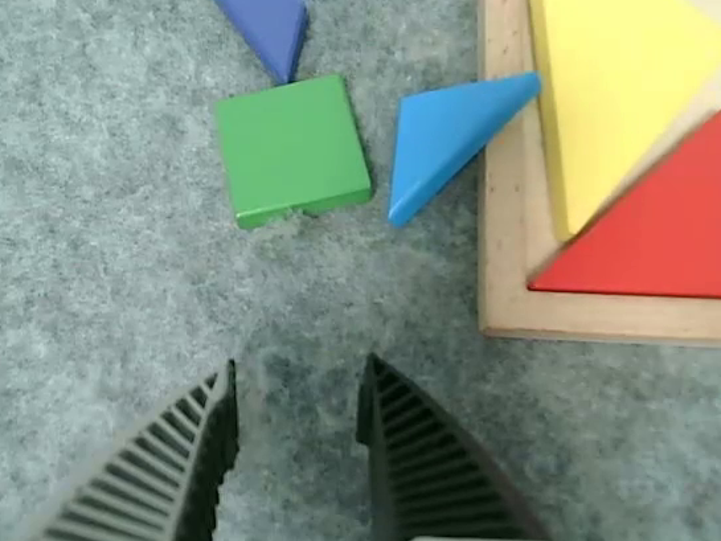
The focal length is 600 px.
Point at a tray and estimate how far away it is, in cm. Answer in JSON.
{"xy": [499, 184], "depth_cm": 14.8}
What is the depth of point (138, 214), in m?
0.17
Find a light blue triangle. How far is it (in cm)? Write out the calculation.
Position in the image: (447, 139)
Endpoints: (411, 95), (471, 157)
Apparent size = √((471 − 411)² + (157 − 95)²) = 86 px
Real size ≈ 2.3 cm
Depth = focal length × real size / apparent size = 600 × 2.3 / 86 = 16.0 cm
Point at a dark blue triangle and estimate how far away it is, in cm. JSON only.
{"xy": [267, 17], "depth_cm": 16.4}
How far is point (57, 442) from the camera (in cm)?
15.3
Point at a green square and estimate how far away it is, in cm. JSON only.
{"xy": [293, 147], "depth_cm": 15.4}
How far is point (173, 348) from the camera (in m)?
0.16
